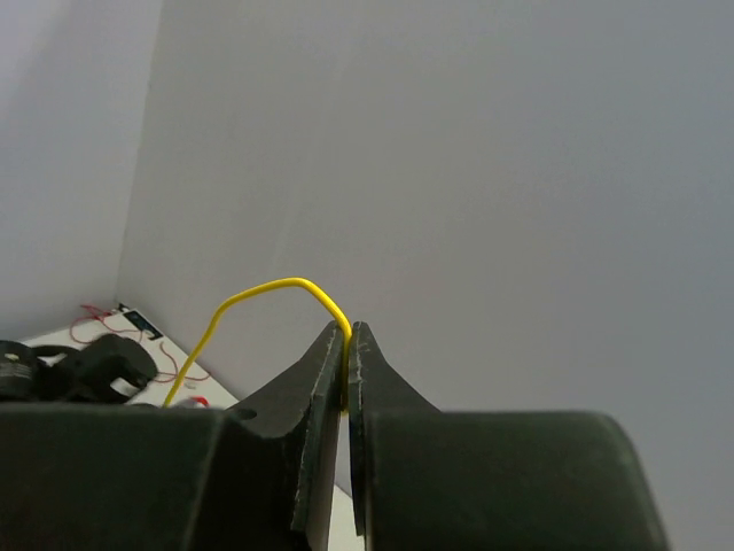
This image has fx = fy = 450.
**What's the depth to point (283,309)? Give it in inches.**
Roughly 33.2 in.

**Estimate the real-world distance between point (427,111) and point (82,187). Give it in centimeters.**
Roughly 67.8 cm.

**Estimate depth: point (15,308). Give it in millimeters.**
The camera is 876 mm from point (15,308).

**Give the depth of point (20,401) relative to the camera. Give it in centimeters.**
Roughly 38.6 cm from the viewpoint.

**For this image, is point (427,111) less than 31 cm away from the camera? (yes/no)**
No.

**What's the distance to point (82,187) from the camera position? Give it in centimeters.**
About 85.9 cm from the camera.

